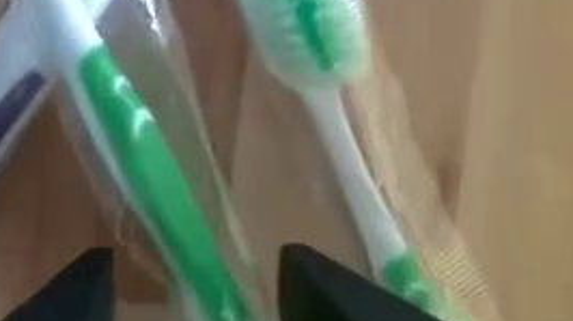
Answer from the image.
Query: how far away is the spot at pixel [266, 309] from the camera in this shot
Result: 12.3 cm
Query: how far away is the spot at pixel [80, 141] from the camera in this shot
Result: 11.1 cm
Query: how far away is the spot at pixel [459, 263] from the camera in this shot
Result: 13.7 cm
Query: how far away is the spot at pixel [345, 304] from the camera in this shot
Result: 8.4 cm
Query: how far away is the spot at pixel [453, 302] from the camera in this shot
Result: 13.6 cm
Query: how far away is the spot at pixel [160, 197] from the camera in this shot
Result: 9.9 cm
